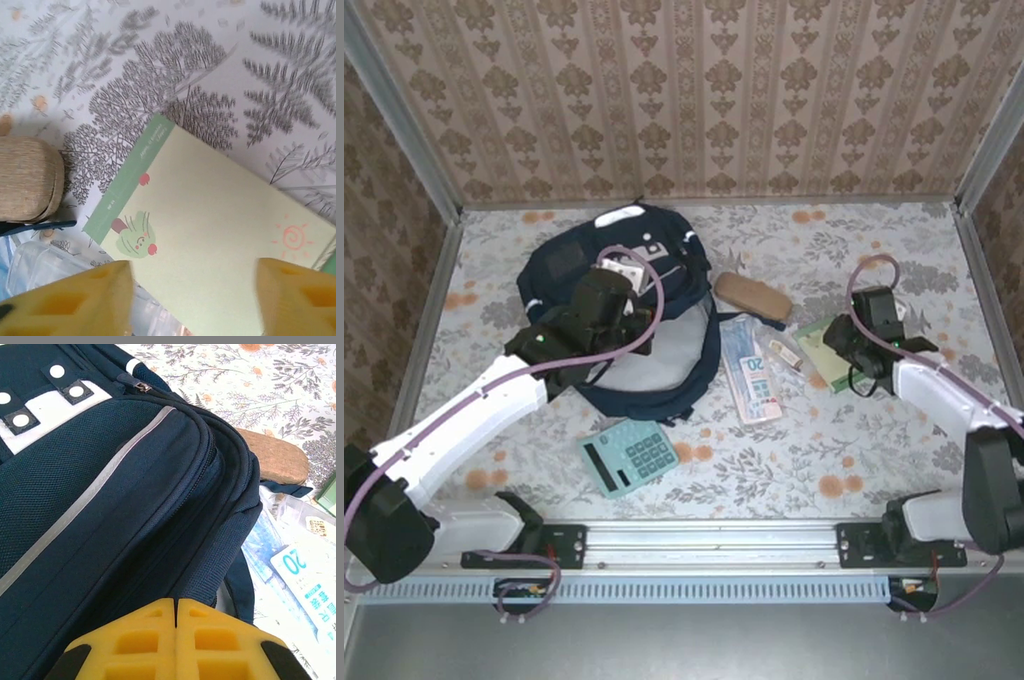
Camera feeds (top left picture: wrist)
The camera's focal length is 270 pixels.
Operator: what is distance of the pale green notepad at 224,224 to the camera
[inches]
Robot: I'd estimate 5.8in.
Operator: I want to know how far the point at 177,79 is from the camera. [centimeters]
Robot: Looks like 18.6cm.
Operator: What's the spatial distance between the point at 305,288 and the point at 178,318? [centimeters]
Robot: Close to 10.6cm.
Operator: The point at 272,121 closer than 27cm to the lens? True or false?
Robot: True
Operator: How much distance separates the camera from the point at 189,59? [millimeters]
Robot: 184mm from the camera.
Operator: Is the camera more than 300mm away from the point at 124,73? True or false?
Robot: False
